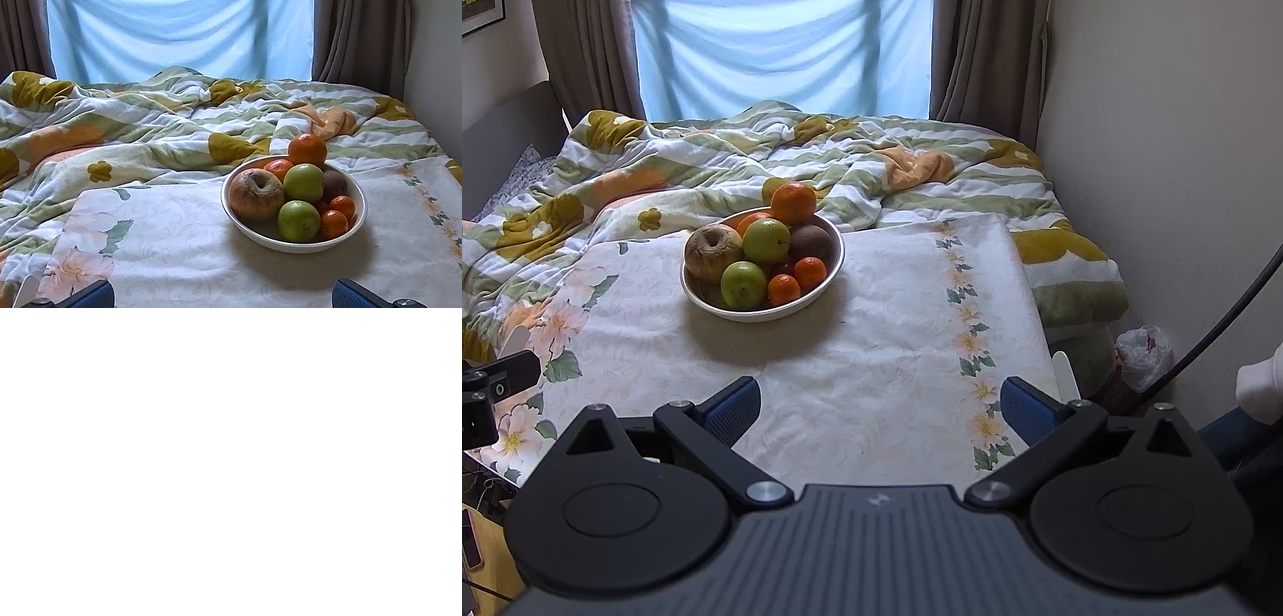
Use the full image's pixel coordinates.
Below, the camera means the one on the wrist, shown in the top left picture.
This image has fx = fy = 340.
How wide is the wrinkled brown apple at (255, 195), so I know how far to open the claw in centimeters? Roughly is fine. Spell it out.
Seven centimetres
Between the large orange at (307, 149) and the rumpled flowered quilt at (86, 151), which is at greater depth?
The rumpled flowered quilt
